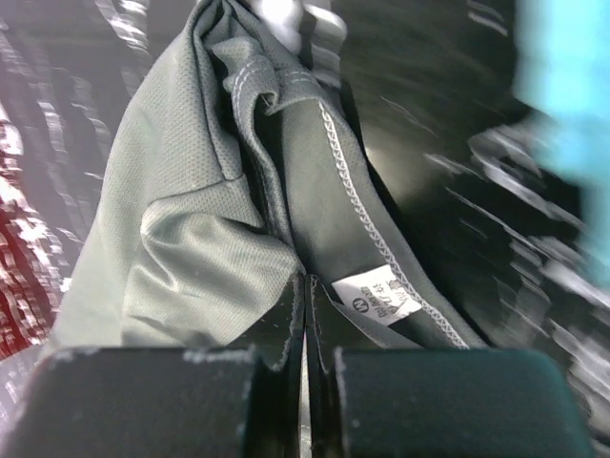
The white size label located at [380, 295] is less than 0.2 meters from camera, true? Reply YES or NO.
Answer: YES
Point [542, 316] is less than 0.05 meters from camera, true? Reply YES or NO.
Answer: NO
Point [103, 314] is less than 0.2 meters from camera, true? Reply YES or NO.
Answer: NO
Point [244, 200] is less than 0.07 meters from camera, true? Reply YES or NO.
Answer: NO
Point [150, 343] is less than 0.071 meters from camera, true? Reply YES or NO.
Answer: NO
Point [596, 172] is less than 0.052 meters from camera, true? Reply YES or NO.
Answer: NO
